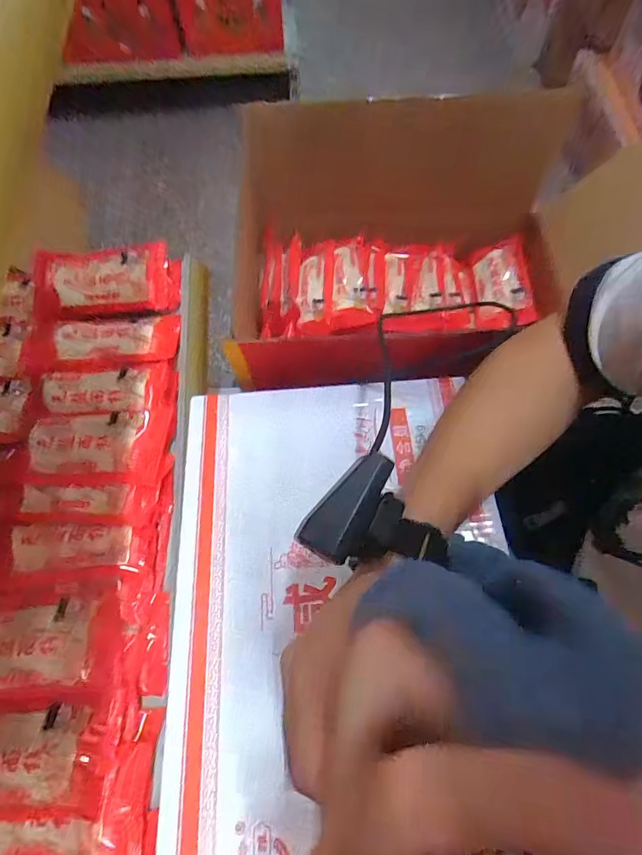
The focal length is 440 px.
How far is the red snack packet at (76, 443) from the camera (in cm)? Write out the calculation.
Edge pixels: (0, 452), (167, 451)
Physical size ≈ 16.7 cm
Size in pixels = √((167 − 0)² + (452 − 451)²) = 167 px
Depth = focal length × physical size ÷ size in pixels = 440 × 16.7 ÷ 167 = 44.0 cm
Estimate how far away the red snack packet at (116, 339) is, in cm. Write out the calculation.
Edge pixels: (53, 345), (180, 336)
Physical size ≈ 14.6 cm
Size in pixels = √((180 − 53)² + (345 − 336)²) = 127 px
Depth = focal length × physical size ÷ size in pixels = 440 × 14.6 ÷ 127 = 50.6 cm
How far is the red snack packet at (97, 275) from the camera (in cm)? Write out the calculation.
Edge pixels: (34, 286), (181, 275)
Physical size ≈ 18.0 cm
Size in pixels = √((181 − 34)² + (286 − 275)²) = 147 px
Depth = focal length × physical size ÷ size in pixels = 440 × 18.0 ÷ 147 = 53.9 cm
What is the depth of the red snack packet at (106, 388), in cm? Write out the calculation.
Edge pixels: (37, 396), (177, 384)
Physical size ≈ 15.2 cm
Size in pixels = √((177 − 37)² + (396 − 384)²) = 141 px
Depth = focal length × physical size ÷ size in pixels = 440 × 15.2 ÷ 141 = 47.4 cm
